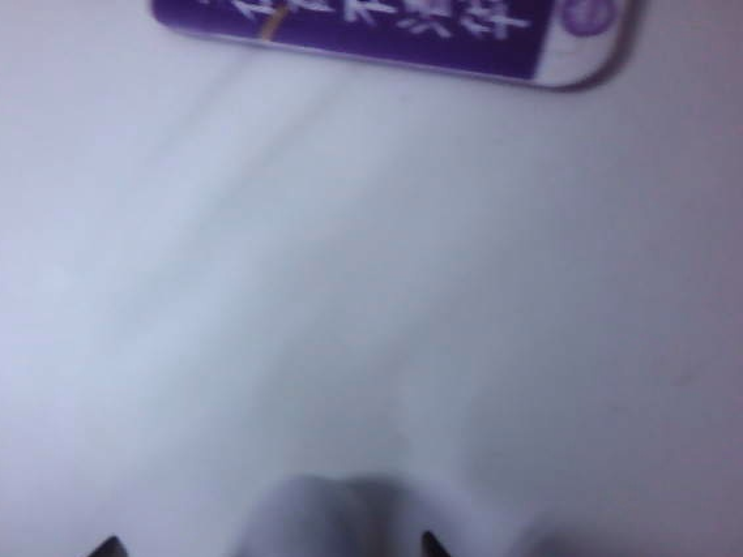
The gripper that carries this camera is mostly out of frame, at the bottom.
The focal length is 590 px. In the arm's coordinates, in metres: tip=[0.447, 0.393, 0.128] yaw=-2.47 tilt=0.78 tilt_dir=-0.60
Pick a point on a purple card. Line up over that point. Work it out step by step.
Purple card: at (495, 38)
Where the gripper would land: (301, 529)
Gap right in the picture: about 0.036 m
Gap up in the picture: about 0.099 m
Picture right, in the arm's axes = (cos(yaw), sin(yaw)) = (cos(-2.47), sin(-2.47)) = (-0.783, -0.622)
Picture up, in the arm's axes = (-sin(yaw), cos(yaw)) = (0.622, -0.783)
Move = gap right * picture right + gap up * picture up = 0.036 * (-0.783, -0.622) + 0.099 * (0.622, -0.783) = (0.033, -0.100) m
Target = tip + move = (0.447, 0.393) + (0.033, -0.100) = (0.480, 0.293) m
Distance to move = sqrt(0.033^2 + (-0.100)^2) = 0.105 m
Lined up already (within 0.02 m)? 0.105 >= 0.02, so no
